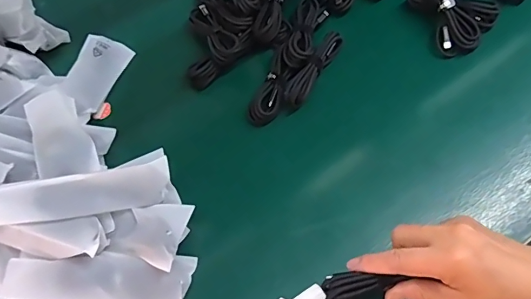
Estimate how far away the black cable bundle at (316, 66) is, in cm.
49.9
